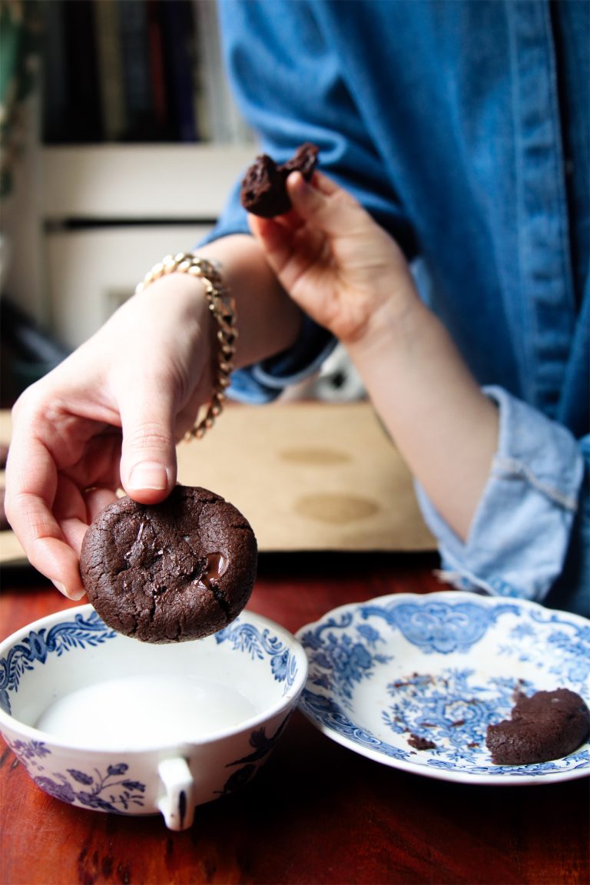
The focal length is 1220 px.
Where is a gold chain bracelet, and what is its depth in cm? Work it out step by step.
Position in the image: (218, 314)
Opposite edges: (190, 254), (220, 413)
Span in the image = √((220 − 190)² + (413 − 254)²) = 162 px
Real span ≈ 6.5 cm
Distance = focal length × real span ÷ span in the image = 1220 × 6.5 ÷ 162 = 49.0 cm
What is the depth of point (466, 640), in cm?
45.1
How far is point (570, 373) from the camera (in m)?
0.535
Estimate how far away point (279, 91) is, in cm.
56.9
